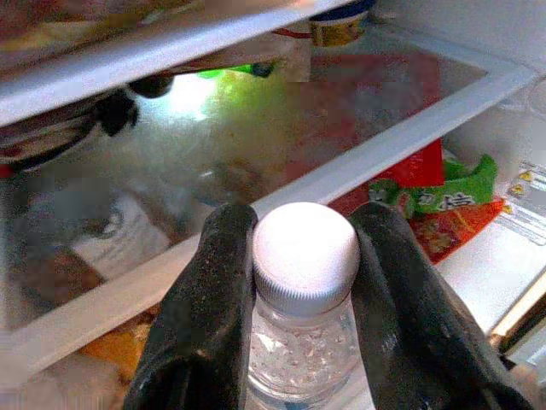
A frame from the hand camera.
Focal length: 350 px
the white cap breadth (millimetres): 25
